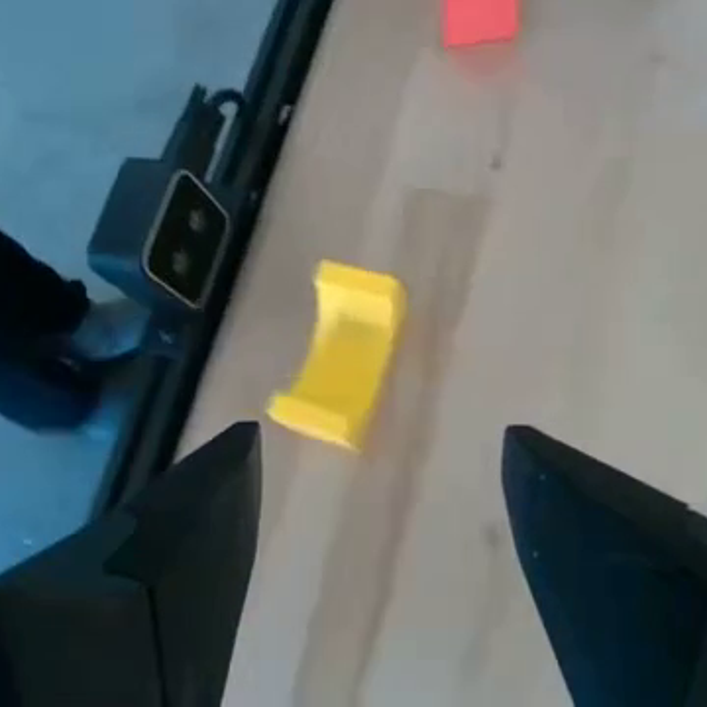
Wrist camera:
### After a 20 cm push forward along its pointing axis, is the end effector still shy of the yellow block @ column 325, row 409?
No

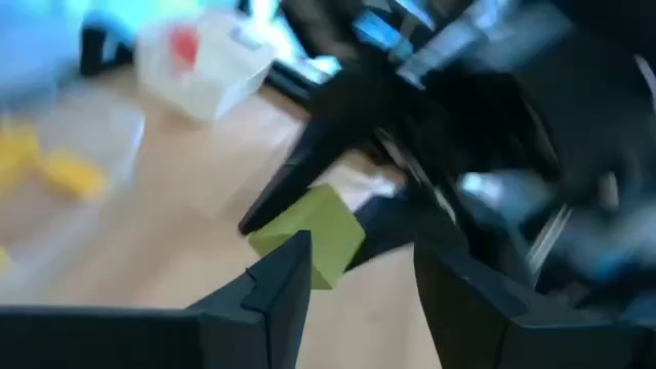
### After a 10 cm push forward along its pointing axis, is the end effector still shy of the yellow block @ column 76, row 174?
Yes

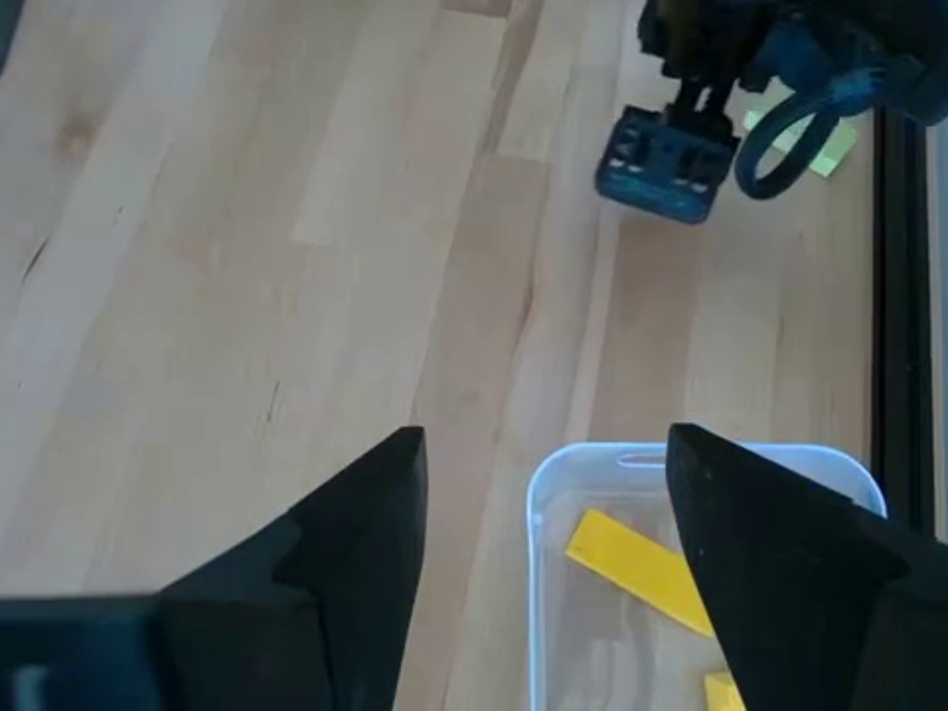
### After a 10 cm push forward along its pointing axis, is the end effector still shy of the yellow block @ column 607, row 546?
Yes

